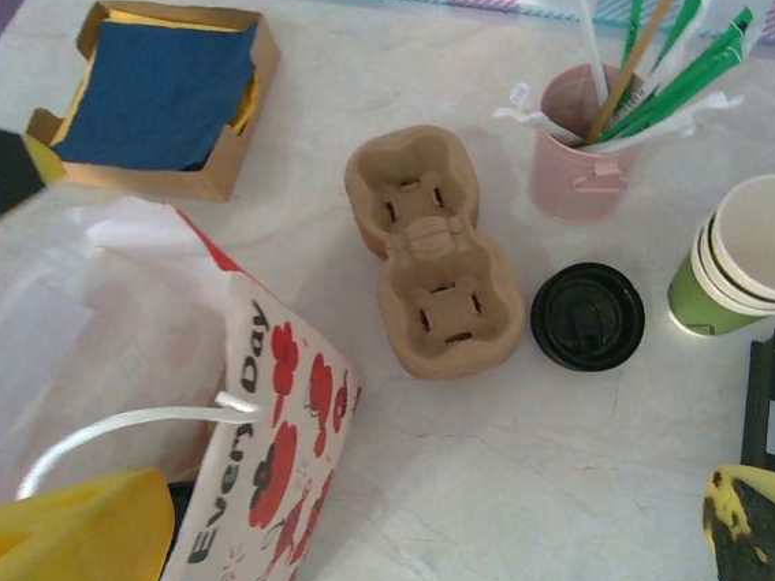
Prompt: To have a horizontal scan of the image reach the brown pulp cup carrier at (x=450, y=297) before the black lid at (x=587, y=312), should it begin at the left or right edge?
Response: left

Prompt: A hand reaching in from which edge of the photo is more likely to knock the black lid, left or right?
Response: right

